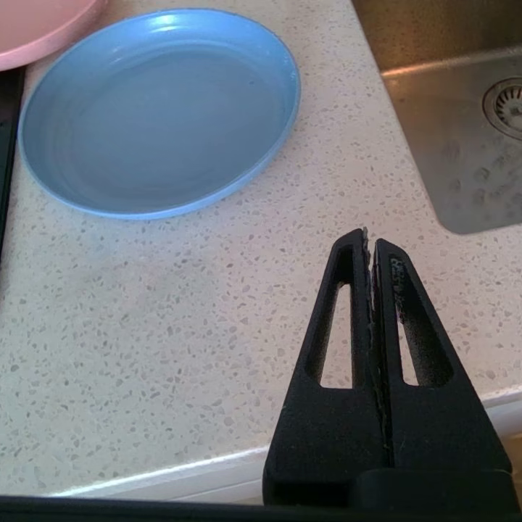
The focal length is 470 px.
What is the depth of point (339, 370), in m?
0.26
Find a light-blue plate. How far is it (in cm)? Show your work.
Location: (162, 106)
Opposite edges: (20, 149), (299, 80)
Size in the image = √((299 - 20)² + (149 - 80)²) = 287 px
Real size ≈ 19.7 cm
Distance from the camera = focal length · real size / size in the image = 470 · 19.7 / 287 = 32.3 cm
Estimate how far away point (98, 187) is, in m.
0.32
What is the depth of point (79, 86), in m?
0.36
